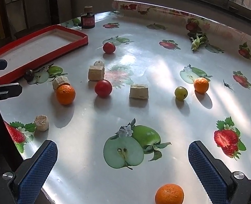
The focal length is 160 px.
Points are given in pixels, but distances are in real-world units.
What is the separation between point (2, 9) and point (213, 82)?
235.9 cm

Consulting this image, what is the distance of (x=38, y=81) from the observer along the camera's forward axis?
331 millimetres

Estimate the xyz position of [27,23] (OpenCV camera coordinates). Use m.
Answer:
(-1.371, -1.087, 1.730)

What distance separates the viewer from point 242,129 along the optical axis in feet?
0.849

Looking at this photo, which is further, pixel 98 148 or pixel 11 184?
pixel 98 148

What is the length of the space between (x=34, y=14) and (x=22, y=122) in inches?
88.31

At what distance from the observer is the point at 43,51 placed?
0.432 meters

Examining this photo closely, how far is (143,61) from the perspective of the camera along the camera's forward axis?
412 millimetres

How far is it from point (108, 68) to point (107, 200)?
291 millimetres

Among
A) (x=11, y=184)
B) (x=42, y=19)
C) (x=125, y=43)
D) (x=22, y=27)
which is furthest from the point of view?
(x=42, y=19)

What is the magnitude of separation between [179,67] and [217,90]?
0.117 m

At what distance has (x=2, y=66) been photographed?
8.22 inches

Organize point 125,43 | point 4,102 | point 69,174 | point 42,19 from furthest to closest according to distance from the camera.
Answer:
point 42,19 → point 125,43 → point 4,102 → point 69,174

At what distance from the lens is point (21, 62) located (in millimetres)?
384

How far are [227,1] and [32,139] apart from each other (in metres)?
1.600

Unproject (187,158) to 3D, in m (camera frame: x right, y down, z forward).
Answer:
(0.094, 0.086, 0.220)

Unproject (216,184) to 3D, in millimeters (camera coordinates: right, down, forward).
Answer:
(48, 44, 67)

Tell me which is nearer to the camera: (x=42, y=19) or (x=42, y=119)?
(x=42, y=119)

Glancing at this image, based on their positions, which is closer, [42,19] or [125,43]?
[125,43]

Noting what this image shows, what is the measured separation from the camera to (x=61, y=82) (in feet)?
0.933

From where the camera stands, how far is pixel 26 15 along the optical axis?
1.645m

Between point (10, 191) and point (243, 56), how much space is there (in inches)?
29.67

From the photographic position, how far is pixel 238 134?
25.1 cm
